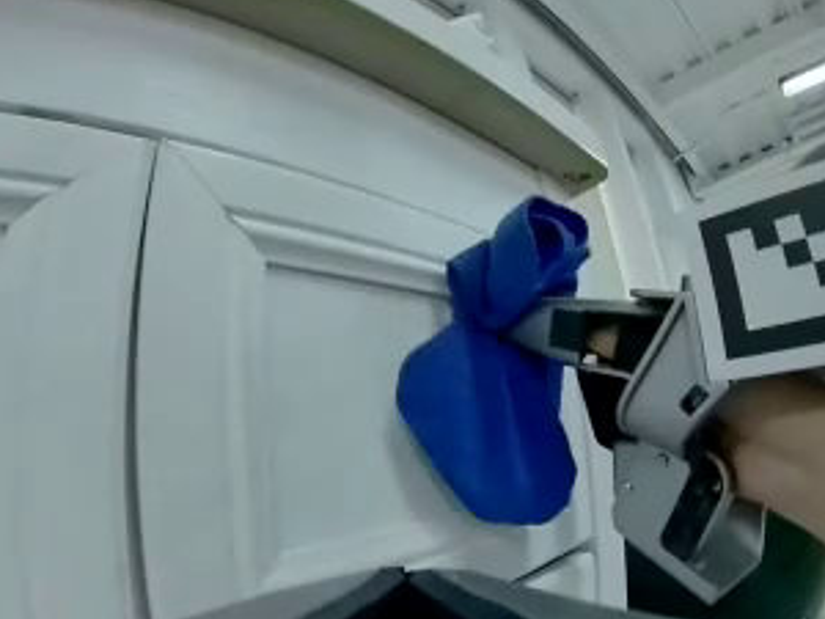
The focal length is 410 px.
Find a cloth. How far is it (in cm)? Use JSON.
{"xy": [493, 416], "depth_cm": 20.9}
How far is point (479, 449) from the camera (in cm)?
20.3
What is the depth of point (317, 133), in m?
0.199
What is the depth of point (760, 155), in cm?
281.2
